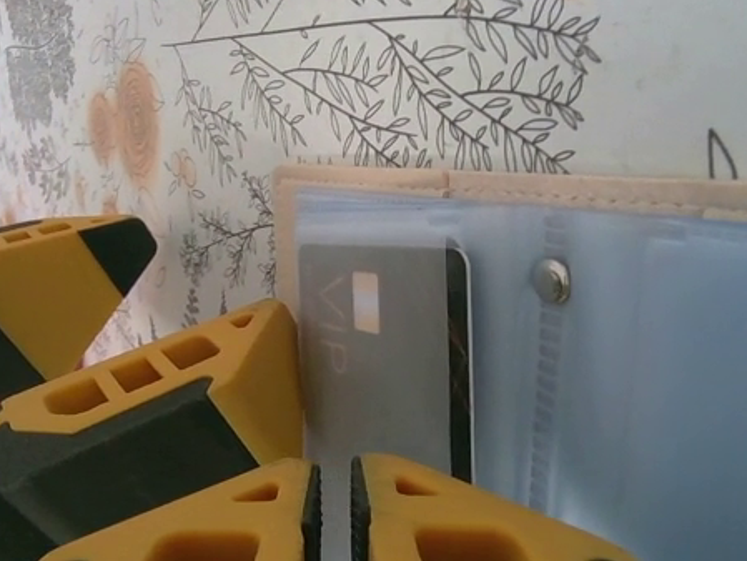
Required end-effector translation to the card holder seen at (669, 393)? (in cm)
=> Right 4.5 centimeters, then up 1.6 centimeters, then forward 0.1 centimeters
